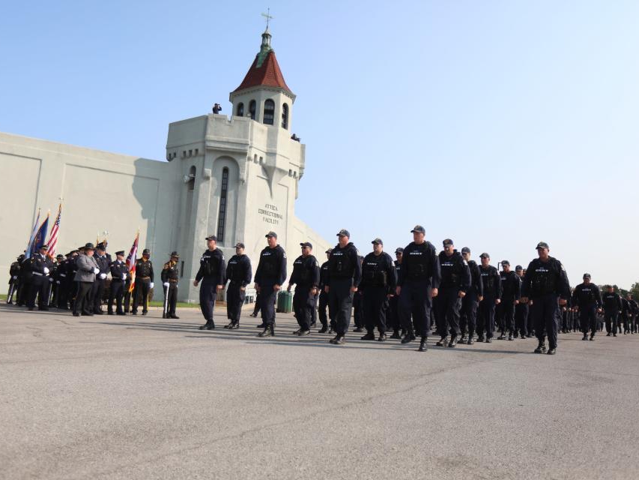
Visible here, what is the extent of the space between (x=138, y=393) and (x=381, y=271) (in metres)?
7.50

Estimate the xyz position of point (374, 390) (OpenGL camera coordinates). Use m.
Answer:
(0.53, -1.43, -5.20)

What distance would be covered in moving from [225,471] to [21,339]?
6479mm

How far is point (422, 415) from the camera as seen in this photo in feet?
13.9

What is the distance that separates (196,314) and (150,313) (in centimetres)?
193

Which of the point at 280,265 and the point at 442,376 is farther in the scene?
the point at 280,265

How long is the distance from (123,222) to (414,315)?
25959mm

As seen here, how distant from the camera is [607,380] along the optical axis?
6.71 m

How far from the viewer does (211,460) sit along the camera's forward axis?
9.66 ft

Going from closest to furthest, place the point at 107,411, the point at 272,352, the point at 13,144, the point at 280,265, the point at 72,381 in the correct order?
the point at 107,411 < the point at 72,381 < the point at 272,352 < the point at 280,265 < the point at 13,144

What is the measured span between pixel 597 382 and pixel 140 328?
8.31 m

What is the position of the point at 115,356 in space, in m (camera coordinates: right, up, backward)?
(-2.47, -1.41, -6.59)

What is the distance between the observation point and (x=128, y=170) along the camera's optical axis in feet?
107

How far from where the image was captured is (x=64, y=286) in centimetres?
1746

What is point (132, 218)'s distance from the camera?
3248cm

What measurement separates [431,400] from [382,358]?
3.08 metres

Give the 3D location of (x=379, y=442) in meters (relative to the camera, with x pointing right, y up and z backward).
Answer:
(0.38, -1.28, -3.44)

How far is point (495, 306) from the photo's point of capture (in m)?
14.2

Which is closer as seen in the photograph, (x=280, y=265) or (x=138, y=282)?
(x=280, y=265)

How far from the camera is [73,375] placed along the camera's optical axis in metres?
5.15

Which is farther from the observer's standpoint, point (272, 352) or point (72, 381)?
point (272, 352)

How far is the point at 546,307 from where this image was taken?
34.0ft

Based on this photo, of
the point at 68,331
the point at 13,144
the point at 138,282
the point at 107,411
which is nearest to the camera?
the point at 107,411
